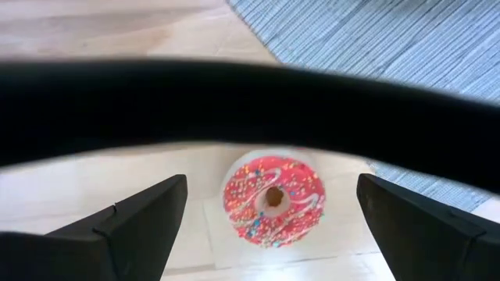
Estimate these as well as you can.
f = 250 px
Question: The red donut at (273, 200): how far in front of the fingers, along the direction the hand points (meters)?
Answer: 0.011 meters

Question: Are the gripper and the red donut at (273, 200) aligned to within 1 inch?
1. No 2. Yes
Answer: 2.

